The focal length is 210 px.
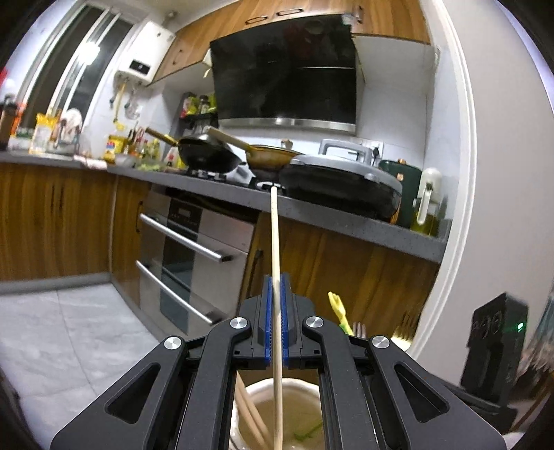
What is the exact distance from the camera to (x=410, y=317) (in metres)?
0.365

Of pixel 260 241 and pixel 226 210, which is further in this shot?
pixel 226 210

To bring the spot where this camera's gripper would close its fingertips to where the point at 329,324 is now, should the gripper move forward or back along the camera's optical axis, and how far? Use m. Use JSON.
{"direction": "back", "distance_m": 0.052}

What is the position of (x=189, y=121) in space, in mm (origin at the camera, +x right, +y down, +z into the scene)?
(-700, -859, 1445)

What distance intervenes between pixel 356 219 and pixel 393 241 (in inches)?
3.44

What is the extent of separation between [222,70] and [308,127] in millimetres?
670

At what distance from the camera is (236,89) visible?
1078 mm

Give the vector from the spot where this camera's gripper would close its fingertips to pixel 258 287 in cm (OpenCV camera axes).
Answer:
(-4.8, 12.0, 41.4)

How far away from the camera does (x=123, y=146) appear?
4.037 feet

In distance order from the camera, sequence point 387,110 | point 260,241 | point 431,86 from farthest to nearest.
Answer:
1. point 387,110
2. point 431,86
3. point 260,241

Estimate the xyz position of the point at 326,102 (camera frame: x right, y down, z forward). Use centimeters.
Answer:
(24.1, -61.9, 89.2)

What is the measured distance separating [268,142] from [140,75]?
1287 mm

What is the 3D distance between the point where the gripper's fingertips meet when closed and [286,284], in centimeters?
2.0

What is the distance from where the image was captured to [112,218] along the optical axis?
1038 millimetres

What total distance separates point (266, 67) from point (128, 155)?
1.081 m

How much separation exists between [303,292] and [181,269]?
1.480ft

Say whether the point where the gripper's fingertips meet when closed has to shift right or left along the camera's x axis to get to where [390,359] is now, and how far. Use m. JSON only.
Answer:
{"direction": "right", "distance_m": 0.039}

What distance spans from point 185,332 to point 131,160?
3.863 feet

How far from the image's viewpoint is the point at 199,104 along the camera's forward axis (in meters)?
1.312

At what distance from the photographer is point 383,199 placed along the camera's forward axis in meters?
0.420

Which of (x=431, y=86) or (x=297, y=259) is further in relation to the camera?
(x=431, y=86)

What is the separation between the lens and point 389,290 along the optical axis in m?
0.393

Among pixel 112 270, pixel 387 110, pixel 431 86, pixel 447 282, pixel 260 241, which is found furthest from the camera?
pixel 112 270

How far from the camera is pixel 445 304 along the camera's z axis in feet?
0.818

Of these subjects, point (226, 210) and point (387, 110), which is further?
point (387, 110)

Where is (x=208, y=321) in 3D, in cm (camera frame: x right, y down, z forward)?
(-20.6, 27.9, 57.5)

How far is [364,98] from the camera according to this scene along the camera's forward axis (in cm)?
91.2
